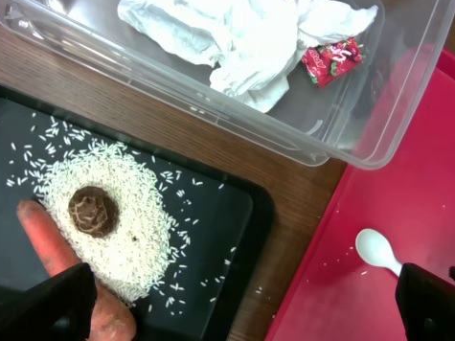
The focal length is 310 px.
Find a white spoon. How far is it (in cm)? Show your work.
Position in the image: (375, 249)
Edges: (372, 266), (386, 238)
Span in the image = sqrt((386 - 372)^2 + (266 - 238)^2) = 31 px
True span: about 3.3 cm
Distance from the camera = focal length * true span / span in the image = 310 * 3.3 / 31 = 33.0 cm
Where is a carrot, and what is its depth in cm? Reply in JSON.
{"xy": [112, 322], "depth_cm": 25.0}
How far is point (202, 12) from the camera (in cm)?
25.5
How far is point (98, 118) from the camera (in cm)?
27.4
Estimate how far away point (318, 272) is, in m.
0.32
